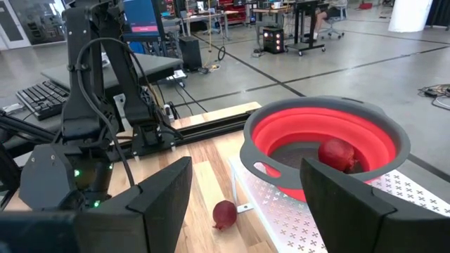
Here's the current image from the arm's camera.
The gap between the jaw tips and the red fruit located at x=339, y=154 is about 27.2 centimetres.
